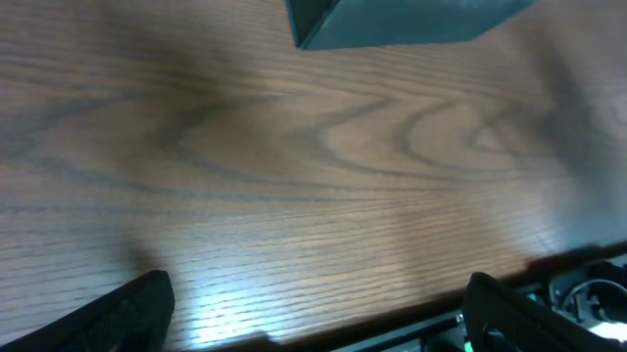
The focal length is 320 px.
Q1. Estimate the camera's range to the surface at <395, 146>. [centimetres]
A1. 31.0

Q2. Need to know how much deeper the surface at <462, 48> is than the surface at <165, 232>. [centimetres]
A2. 13.2

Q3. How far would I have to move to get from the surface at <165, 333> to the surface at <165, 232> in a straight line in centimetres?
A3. 14.9

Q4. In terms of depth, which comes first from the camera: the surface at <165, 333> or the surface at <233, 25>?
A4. surface at <165, 333>

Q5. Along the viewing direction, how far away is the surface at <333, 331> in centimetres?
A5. 26.9

